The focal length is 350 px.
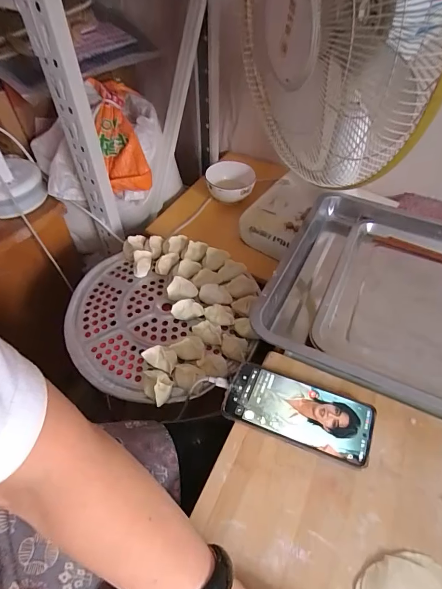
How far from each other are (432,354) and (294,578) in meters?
0.32

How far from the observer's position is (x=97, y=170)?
623 millimetres

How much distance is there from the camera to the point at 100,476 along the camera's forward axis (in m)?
0.20

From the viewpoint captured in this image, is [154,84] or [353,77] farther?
[154,84]

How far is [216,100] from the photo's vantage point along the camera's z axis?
2.819 ft

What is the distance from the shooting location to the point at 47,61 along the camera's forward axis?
1.662 ft

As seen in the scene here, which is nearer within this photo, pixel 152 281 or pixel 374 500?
pixel 374 500

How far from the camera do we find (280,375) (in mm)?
426

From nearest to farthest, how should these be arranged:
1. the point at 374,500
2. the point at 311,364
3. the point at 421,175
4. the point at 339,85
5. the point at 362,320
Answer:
the point at 374,500 < the point at 311,364 < the point at 362,320 < the point at 339,85 < the point at 421,175

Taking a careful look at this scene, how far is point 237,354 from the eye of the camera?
51.6 cm

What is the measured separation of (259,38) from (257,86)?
0.07 meters

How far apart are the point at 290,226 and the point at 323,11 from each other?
33.2cm

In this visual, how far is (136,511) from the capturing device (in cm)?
21.1

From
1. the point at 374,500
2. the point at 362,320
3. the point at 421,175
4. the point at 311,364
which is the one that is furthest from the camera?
the point at 421,175

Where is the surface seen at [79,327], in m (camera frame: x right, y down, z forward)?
(-0.227, 0.057, 0.564)

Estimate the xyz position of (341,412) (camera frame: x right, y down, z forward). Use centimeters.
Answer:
(13.9, 13.7, 39.1)

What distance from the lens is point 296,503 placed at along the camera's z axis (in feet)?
1.12

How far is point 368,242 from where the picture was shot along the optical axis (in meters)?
0.64

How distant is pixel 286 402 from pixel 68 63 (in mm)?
541

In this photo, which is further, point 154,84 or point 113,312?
point 154,84

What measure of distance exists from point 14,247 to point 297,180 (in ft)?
1.99

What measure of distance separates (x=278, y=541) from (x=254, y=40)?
0.79m

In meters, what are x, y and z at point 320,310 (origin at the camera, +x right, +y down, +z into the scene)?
(0.141, 0.026, 0.493)
